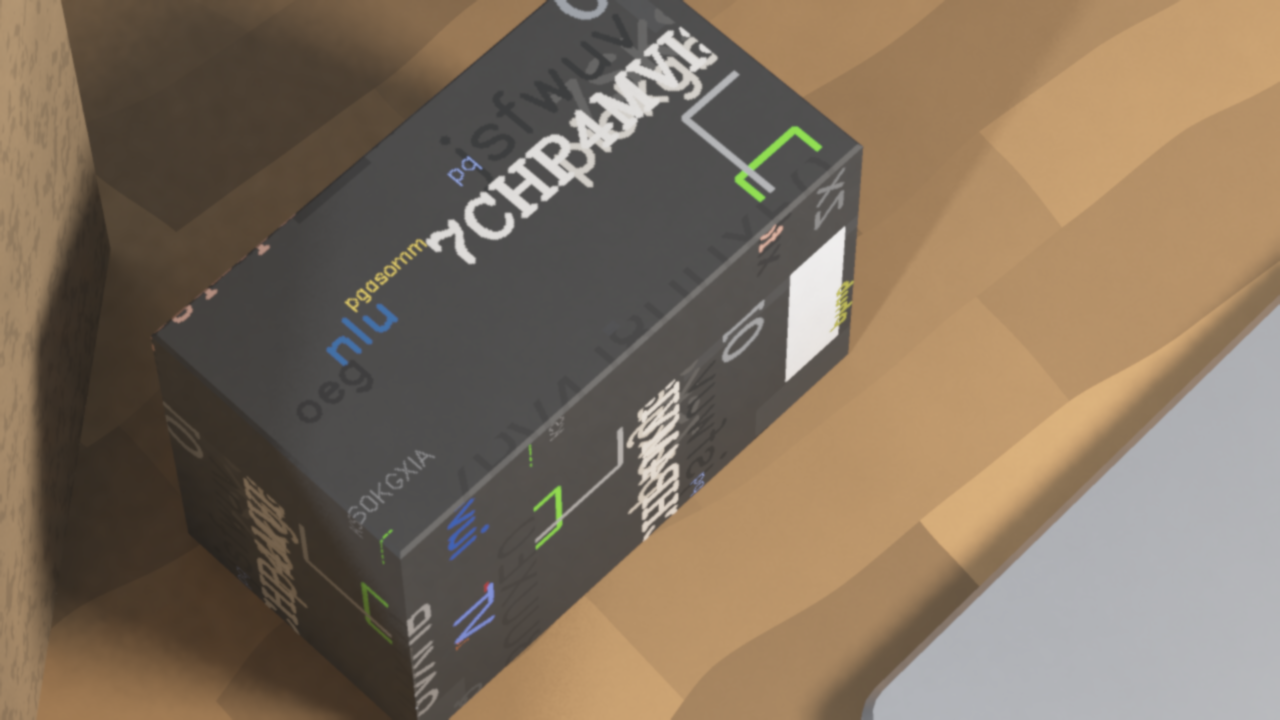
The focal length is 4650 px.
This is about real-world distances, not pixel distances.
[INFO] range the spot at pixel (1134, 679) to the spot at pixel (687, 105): 5.5 inches
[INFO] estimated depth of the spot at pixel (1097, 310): 36.9 inches
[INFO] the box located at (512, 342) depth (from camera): 33.2 inches
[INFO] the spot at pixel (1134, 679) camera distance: 34.8 inches
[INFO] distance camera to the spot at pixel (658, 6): 34.6 inches
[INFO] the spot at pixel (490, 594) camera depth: 34.1 inches
